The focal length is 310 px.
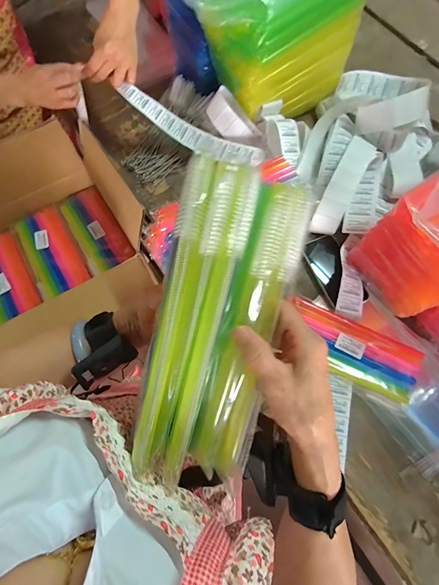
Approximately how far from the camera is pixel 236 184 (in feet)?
0.748

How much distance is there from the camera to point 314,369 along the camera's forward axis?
242 millimetres

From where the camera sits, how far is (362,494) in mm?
512

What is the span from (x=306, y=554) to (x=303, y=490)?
5.9cm

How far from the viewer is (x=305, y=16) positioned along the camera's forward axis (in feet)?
1.833

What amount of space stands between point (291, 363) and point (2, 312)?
76.5 cm

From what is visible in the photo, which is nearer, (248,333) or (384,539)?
(248,333)

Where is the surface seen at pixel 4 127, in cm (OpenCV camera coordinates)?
(-53.8, -41.3, 77.7)

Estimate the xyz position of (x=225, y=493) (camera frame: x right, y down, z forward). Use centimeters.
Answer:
(0.8, 27.3, 42.1)

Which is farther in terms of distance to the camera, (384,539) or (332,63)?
(332,63)

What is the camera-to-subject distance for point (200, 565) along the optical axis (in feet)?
0.675

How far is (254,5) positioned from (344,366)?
0.663m

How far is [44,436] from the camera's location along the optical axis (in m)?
0.222

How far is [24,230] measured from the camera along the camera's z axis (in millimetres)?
786

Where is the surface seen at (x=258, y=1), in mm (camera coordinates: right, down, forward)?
(68, -509, 543)

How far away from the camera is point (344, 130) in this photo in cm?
66.1

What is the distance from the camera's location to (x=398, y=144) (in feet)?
2.054

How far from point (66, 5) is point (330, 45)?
80.3 centimetres

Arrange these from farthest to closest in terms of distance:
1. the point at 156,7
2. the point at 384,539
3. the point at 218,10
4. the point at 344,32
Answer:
the point at 156,7
the point at 344,32
the point at 218,10
the point at 384,539

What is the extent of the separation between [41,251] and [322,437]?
800 millimetres

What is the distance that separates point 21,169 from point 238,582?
842mm

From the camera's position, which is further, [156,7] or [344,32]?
[156,7]

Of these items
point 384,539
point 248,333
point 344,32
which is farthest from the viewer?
point 344,32
